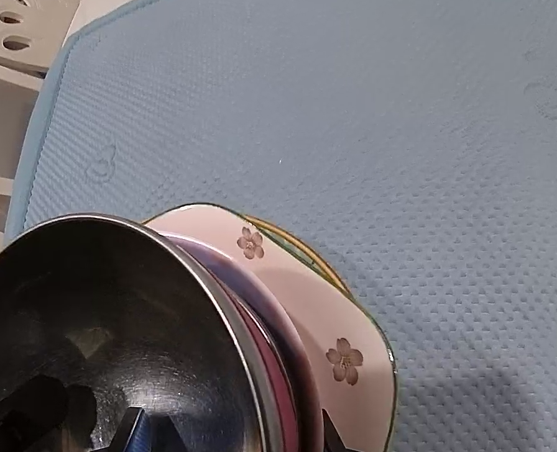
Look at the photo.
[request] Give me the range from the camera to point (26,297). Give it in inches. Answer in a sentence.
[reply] From the viewpoint of this photo, point (26,297) is 3.8 in away.
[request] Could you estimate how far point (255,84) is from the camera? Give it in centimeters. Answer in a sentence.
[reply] The z-distance from the camera to point (255,84) is 22.1 cm.
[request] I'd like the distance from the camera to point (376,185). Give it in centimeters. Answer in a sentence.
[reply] The z-distance from the camera to point (376,185) is 17.5 cm.
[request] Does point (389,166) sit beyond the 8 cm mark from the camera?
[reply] yes
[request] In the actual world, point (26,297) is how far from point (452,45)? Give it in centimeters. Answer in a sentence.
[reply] The estimated distance from point (452,45) to point (26,297) is 24.8 cm.
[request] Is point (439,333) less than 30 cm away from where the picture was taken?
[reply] yes
